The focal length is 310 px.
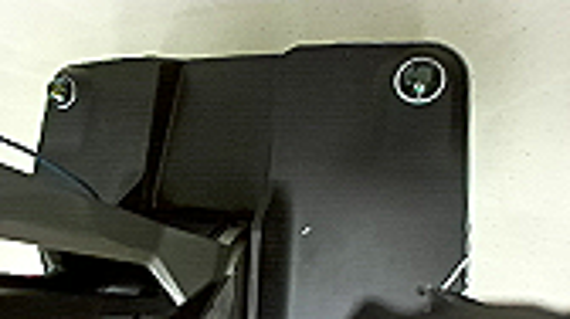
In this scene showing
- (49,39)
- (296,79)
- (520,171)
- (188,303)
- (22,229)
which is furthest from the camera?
(49,39)

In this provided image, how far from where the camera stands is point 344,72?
0.378 m

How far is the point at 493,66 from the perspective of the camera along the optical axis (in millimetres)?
578

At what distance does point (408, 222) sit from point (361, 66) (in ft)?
0.632

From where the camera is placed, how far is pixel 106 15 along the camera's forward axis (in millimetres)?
825

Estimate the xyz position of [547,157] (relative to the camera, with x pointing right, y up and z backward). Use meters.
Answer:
(0.471, 0.002, -0.549)

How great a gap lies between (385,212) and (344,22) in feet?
1.543

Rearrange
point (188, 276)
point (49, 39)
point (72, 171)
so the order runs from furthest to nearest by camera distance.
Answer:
1. point (49, 39)
2. point (72, 171)
3. point (188, 276)

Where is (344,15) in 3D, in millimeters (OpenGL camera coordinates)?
(128, 310, -660)

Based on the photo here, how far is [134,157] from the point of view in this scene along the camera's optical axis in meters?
0.454

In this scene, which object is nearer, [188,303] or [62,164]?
[188,303]

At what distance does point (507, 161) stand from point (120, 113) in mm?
675

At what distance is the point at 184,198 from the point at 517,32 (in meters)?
0.660

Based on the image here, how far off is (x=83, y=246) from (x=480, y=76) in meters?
0.668

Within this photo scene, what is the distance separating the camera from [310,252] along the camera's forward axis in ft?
1.180

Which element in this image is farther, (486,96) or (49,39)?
(49,39)

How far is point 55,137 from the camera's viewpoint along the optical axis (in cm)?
50.5

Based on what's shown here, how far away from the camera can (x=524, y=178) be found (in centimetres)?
55.7

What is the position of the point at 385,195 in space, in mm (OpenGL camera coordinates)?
(116, -42, -355)

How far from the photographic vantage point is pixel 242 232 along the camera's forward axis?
1.107 ft

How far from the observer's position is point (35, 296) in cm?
23.2

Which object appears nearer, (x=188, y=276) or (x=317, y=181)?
(x=188, y=276)

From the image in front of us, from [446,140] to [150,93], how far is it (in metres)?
0.410
